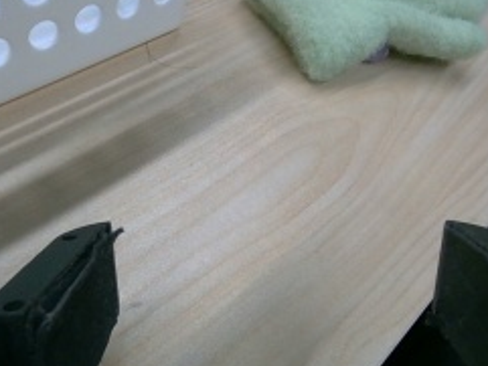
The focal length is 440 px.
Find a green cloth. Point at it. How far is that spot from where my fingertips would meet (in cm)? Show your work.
Where the fingertips would meet: at (280, 243), depth ≈ 11.4 cm
Green cloth: at (339, 13), depth ≈ 17.2 cm
Forward = object depth - fingertip depth = 17.2 - 11.4 = 5.8 cm
Right of the fingertips ≈ 2.8 cm
Down from the fingertips ≈ -8.7 cm
Distance = √(forward² + right² + down²) = √(5.8² + 2.8² + (-8.7)²) = 10.8 cm
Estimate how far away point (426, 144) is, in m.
0.17
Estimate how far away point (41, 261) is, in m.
0.08
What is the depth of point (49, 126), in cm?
13.7
